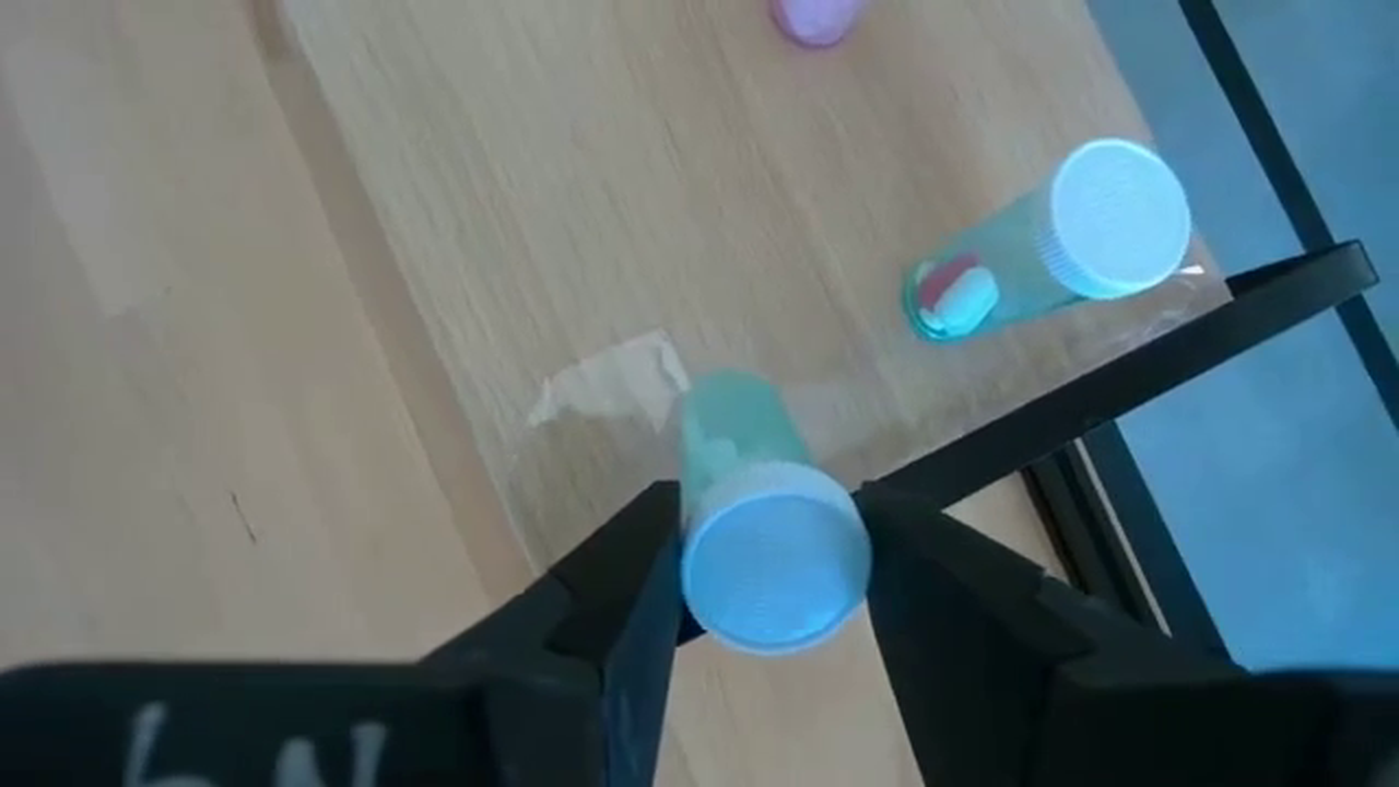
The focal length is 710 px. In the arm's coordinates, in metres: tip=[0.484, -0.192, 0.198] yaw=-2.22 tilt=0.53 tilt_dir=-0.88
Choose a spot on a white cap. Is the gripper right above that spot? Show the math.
White cap: pixel (1115, 219)
Spot straight below the gripper: (766, 505)
Offset right in the image ~ 0.062 m
Offset up in the image ~ 0.049 m
Image right, in the arm's axes = (cos(yaw), sin(yaw)) = (cos(-2.22), sin(-2.22)) = (-0.605, -0.797)
Image up, in the arm's axes = (-sin(yaw), cos(yaw)) = (0.797, -0.605)
Move = offset right * image right + offset up * image up = 0.062 * (-0.605, -0.797) + 0.049 * (0.797, -0.605) = (0.002, -0.079) m
Goal = tip + move = (0.484, -0.192) + (0.002, -0.079) = (0.486, -0.271) m
Distance to move = sqrt(0.002**2 + (-0.079)**2) = 0.079 m
Lined up (within 0.02 m)? 0.079 >= 0.02, so no
